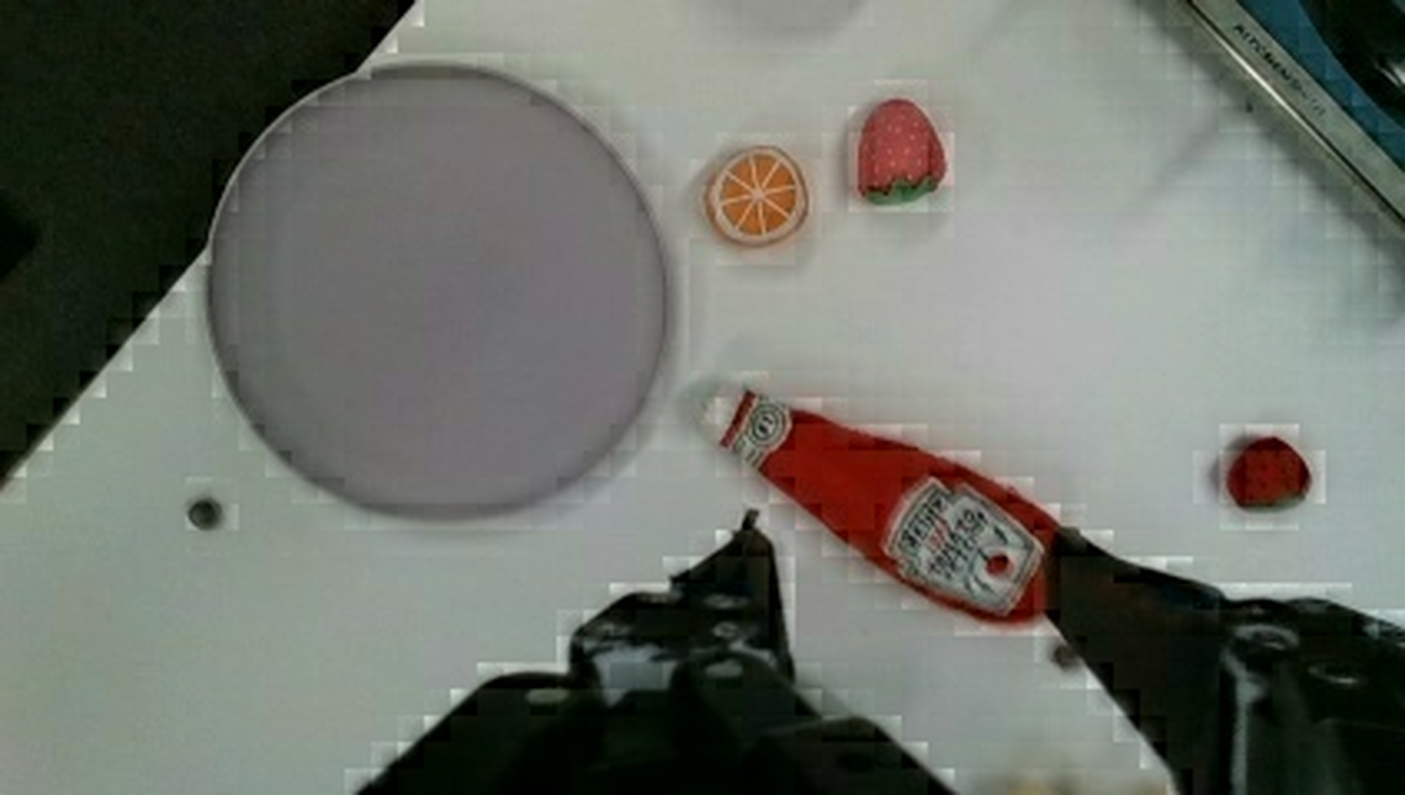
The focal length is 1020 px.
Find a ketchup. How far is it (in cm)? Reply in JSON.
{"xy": [949, 531], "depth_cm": 51.7}
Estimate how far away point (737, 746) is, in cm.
9.2
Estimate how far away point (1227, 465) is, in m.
0.548
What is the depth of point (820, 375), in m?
0.539
